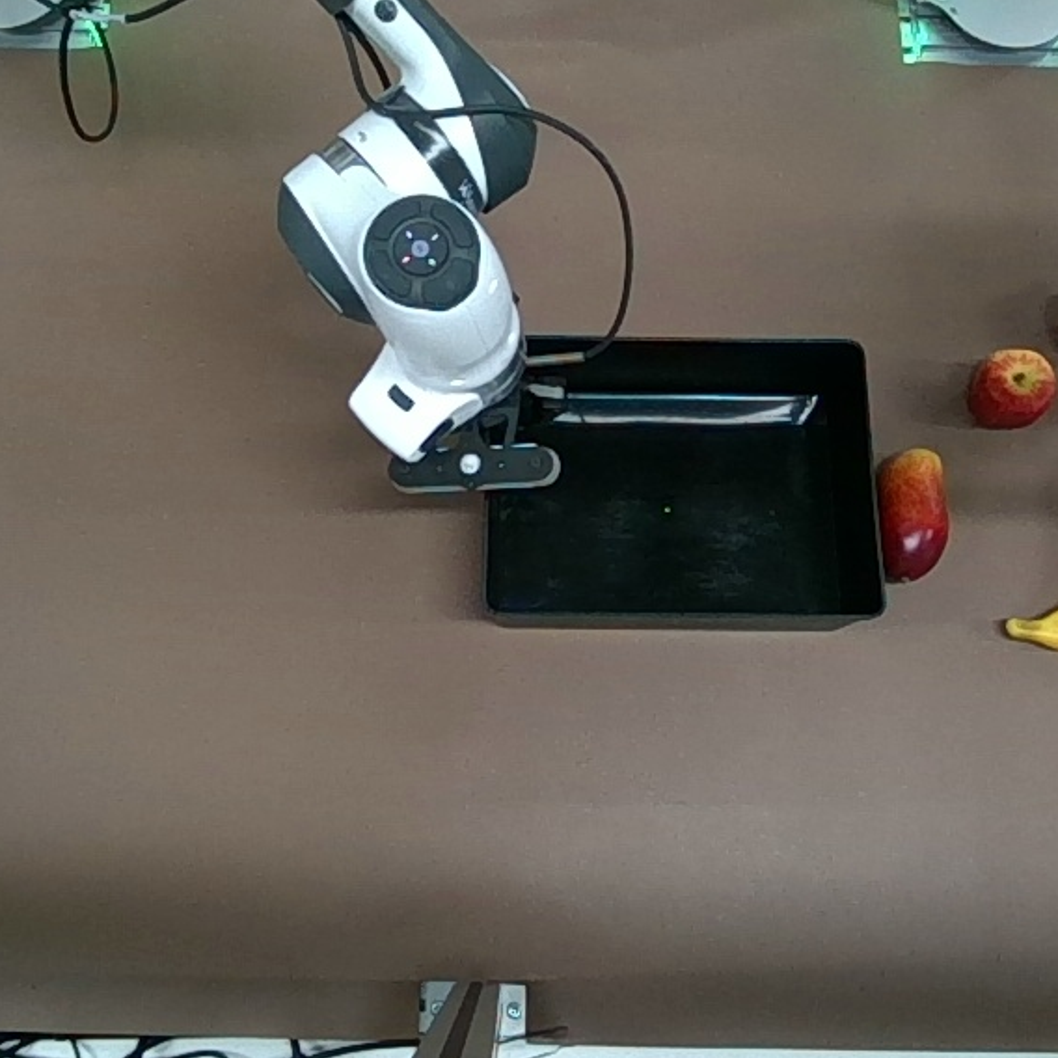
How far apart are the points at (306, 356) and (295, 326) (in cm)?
3.4
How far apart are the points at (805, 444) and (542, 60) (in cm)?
47.3
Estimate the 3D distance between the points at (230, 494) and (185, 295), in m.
0.209
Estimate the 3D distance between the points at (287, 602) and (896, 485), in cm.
54.2
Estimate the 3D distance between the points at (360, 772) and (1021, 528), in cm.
62.2
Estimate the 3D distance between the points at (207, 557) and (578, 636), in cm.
33.7
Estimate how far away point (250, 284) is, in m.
1.171
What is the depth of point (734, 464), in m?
1.104
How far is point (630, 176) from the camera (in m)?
1.202
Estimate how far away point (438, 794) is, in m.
1.017
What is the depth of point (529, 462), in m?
0.865
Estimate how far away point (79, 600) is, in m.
1.070
